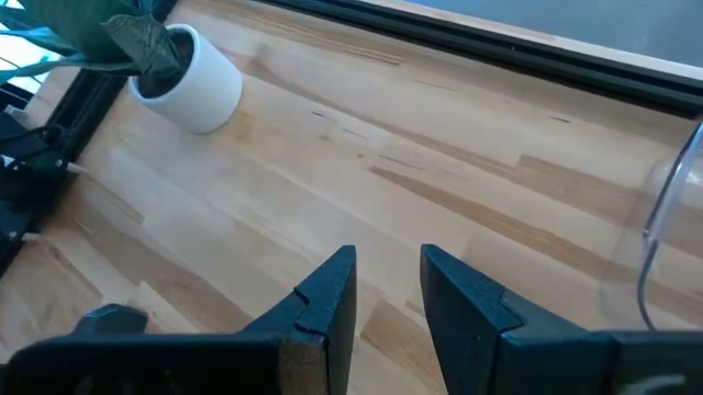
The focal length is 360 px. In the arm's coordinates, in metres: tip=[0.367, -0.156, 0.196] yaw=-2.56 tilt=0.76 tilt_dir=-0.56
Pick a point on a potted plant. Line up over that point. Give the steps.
Potted plant: at (188, 70)
Where the gripper would land: (463, 293)
Gap right in the image ≈ -0.242 m
Gap up in the image ≈ 0.219 m
Image right, in the arm's axes = (cos(yaw), sin(yaw)) = (cos(-2.56), sin(-2.56)) = (-0.836, -0.549)
Image up, in the arm's axes = (-sin(yaw), cos(yaw)) = (0.549, -0.836)
Move = gap right · image right + gap up · image up = -0.242 · (-0.836, -0.549) + 0.219 · (0.549, -0.836) = (0.323, -0.050) m
Goal = tip + move = (0.367, -0.156) + (0.323, -0.050) = (0.690, -0.206) m
Length of the move = √(0.323² + (-0.050)²) = 0.327 m
Already lined up (within 0.02 m)? 0.327 ≥ 0.02, so no
